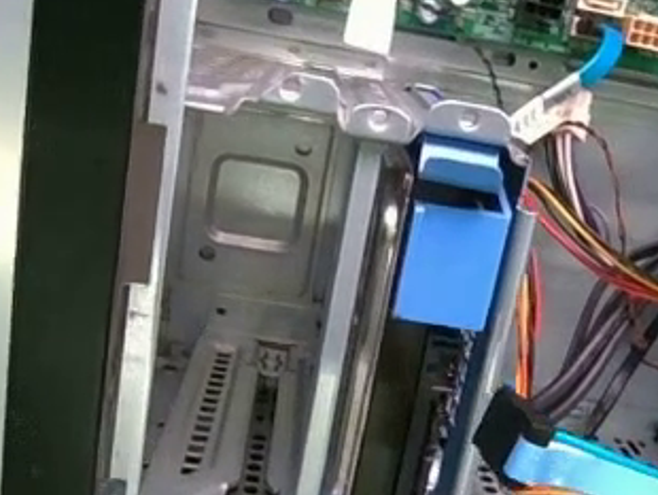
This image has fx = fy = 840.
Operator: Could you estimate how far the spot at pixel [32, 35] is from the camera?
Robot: 15.3 centimetres
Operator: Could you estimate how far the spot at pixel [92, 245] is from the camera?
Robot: 16.4 centimetres
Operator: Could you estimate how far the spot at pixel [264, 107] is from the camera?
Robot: 17.7 centimetres
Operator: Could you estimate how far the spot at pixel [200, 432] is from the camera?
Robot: 27.5 centimetres
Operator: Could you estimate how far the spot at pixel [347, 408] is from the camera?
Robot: 20.1 centimetres
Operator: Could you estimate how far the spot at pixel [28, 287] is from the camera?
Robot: 16.6 centimetres
